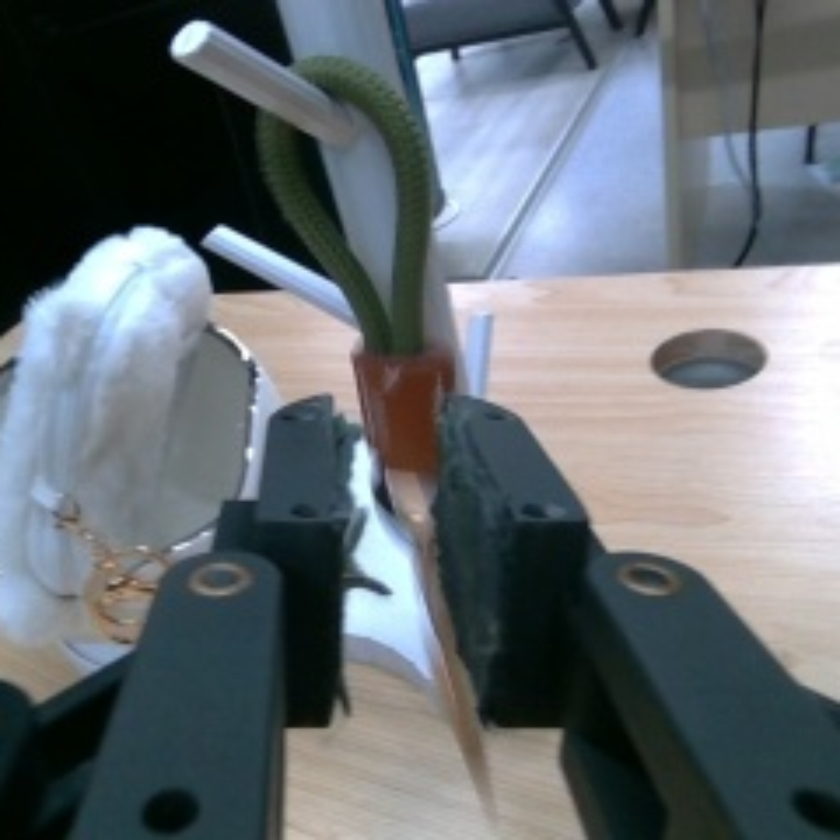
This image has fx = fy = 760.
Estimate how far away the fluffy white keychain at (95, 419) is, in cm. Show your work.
Physical size ~ 13.3 cm
Endpoints: (58, 638), (128, 234)
Apparent size = sqrt((128 - 58)**2 + (638 - 234)**2) = 410 px
Distance from the camera = focal length * physical size / apparent size = 760 * 13.3 / 410 = 24.7 cm
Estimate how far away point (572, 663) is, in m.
0.08
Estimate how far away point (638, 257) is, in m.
1.70
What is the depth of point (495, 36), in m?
2.96
